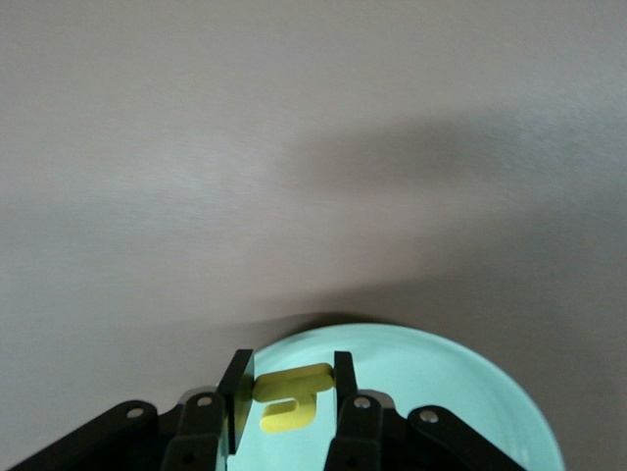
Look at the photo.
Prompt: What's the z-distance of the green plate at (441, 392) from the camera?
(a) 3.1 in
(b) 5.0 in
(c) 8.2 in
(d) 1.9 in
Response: c

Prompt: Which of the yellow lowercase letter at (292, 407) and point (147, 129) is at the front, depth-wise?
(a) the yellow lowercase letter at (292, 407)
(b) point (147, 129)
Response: a

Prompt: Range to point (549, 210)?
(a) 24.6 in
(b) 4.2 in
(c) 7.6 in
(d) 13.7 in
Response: c

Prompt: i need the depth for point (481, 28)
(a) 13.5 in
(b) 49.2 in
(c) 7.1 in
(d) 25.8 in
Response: c

